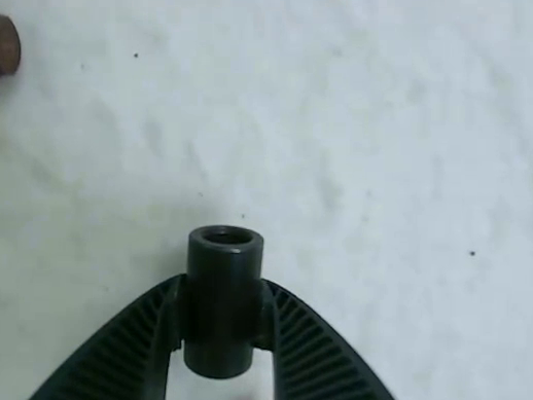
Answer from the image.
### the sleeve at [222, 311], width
roughly 20mm

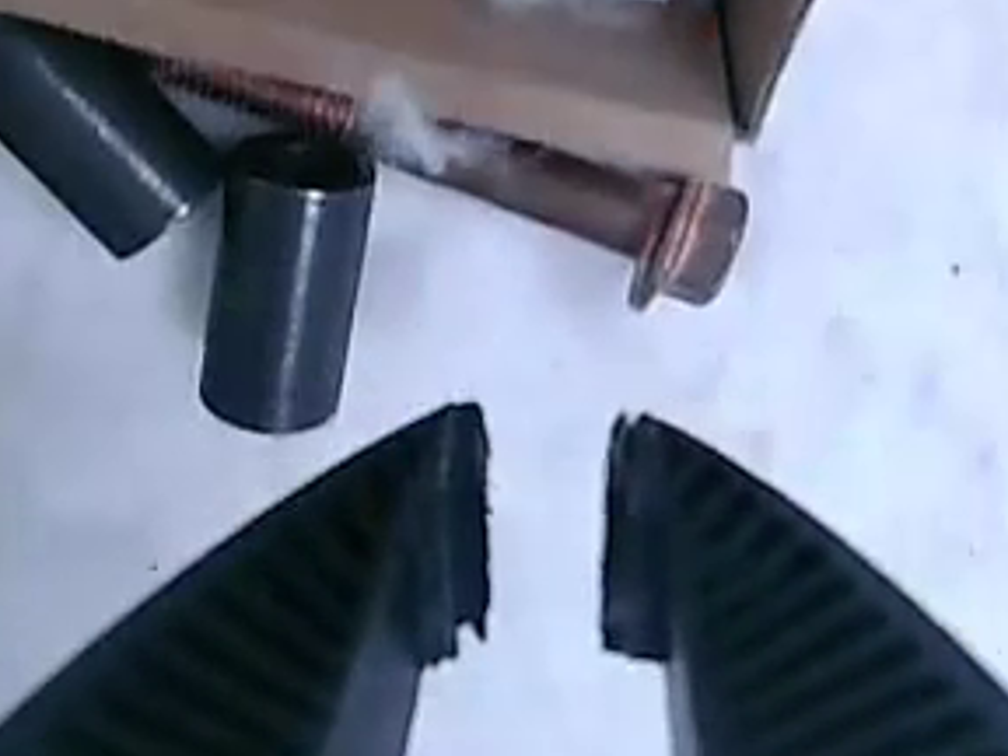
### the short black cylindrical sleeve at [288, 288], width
roughly 16mm

